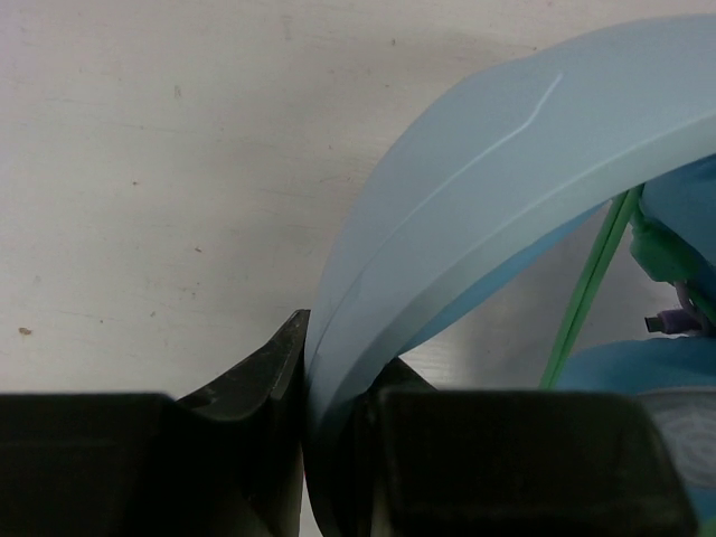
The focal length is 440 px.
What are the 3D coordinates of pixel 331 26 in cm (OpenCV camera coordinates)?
(-0.9, -12.6, 22.2)

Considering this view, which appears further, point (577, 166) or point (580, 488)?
point (577, 166)

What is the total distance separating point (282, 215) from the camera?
232 millimetres

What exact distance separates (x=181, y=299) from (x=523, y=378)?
7.51 inches

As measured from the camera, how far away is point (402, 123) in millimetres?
227

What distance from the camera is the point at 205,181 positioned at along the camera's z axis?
230 mm

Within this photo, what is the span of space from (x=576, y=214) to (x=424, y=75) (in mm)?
187

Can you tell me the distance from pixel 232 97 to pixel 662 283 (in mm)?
249

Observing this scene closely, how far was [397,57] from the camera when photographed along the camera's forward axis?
224 mm

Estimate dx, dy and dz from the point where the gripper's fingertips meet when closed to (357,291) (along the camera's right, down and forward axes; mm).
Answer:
(7, -13, -71)

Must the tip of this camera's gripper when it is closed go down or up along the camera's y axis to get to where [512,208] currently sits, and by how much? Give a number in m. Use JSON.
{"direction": "up", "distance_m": 0.026}

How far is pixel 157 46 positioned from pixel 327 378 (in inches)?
8.58

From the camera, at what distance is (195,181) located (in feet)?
0.754

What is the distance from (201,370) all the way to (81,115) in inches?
5.85

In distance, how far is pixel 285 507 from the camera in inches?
2.75

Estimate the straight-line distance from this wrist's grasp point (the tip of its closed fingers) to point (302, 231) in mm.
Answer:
94

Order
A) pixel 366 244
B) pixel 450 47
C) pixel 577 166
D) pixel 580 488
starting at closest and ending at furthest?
pixel 580 488
pixel 577 166
pixel 366 244
pixel 450 47

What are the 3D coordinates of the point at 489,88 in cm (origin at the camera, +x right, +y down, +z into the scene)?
(2.8, -3.7, 8.7)

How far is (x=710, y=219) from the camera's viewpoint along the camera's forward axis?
0.106 m

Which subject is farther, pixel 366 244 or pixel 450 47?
pixel 450 47

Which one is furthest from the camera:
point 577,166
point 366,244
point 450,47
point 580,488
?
point 450,47

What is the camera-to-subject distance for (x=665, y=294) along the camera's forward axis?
0.768 feet

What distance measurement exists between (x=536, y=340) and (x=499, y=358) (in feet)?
0.073

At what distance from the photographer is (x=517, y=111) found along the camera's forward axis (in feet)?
0.245

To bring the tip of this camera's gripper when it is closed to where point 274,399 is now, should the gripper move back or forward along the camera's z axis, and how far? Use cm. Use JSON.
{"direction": "back", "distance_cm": 7.5}

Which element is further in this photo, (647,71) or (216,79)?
(216,79)

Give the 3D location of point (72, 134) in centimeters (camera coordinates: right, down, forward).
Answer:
(-14.5, -7.2, 22.8)
